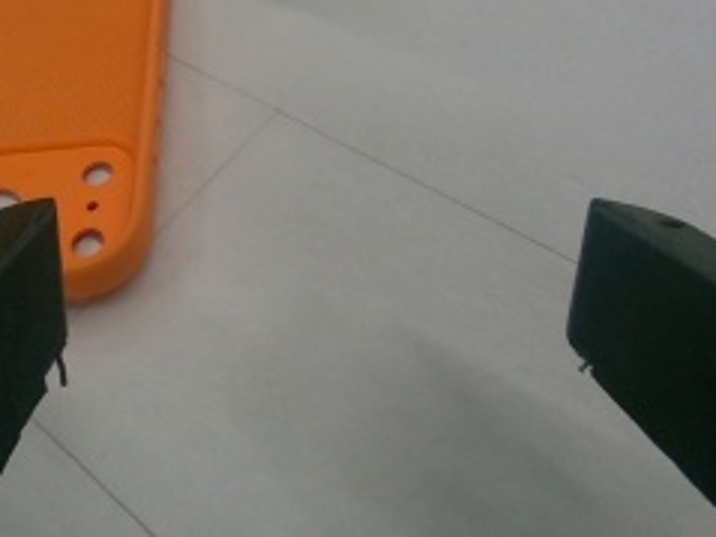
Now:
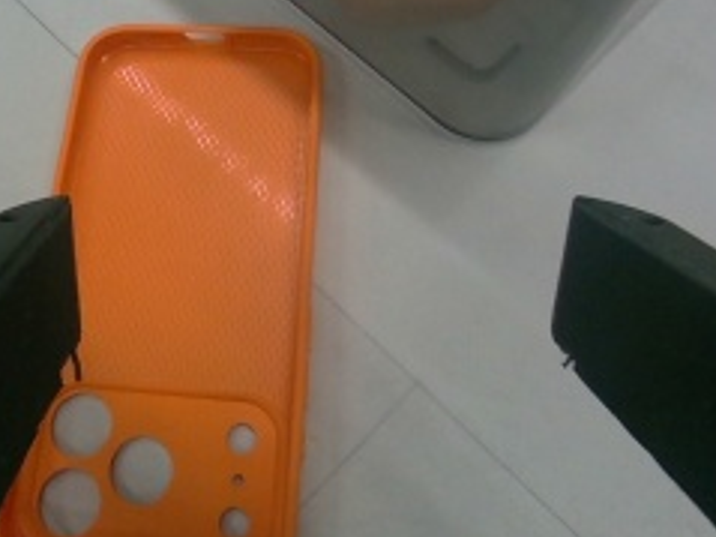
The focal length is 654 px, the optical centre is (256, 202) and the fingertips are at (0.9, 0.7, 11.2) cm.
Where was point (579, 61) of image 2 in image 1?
out of view
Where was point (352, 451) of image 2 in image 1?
[216, 171]
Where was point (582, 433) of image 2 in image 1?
[448, 123]
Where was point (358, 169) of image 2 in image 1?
out of view
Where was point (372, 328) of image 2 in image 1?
[230, 79]
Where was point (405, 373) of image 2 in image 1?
[264, 105]
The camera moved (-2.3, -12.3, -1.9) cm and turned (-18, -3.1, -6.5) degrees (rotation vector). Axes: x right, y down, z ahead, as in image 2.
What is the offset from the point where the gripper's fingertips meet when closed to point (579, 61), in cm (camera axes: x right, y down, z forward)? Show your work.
Match in image 1: out of view, so can't triangulate
Depth: about 14.9 cm
Right of the camera = (x - centre x) * depth / focal length = (579 - 256) * 14.9 / 654 = 7.4 cm
Down from the camera = (y - centre y) * depth / focal length = (61 - 202) * 14.9 / 654 = -3.2 cm
Offset = (right, down, depth) - fingertips = (7.4, -3.2, 14.9) - (0.9, 0.7, 11.2) = (6.5, -3.9, 3.7) cm
Between the fingers? no
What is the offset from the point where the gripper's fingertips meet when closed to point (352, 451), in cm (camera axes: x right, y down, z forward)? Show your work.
Match in image 1: (216, 171)
Lens distortion: small
Without the rotation = (216, 171) rotated by (18, 3.1, 6.5) degrees = (266, -47)
Disparity in y = -47 - 451 = -498 px
Pixels from centre = -47 - 202 = -249 px
Depth = (focal length * move down - pixels from centre * move ahead) / disparity = (654 * (-12.3) - (-249) * (-1.9)) / (-498) = (-8044.2 - 473.1) / (-498) = -8517.3 / (-498) = 17.1 cm
Right of the camera = (x - centre x) * depth / focal length = (352 - 256) * 17.1 / 654 = 2.5 cm
Down from the camera = (y - centre y) * depth / focal length = (451 - 202) * 17.1 / 654 = 6.5 cm
Offset = (right, down, depth) - fingertips = (2.5, 6.5, 17.1) - (0.9, 0.7, 11.2) = (1.6, 5.8, 5.9) cm
Between the fingers? no
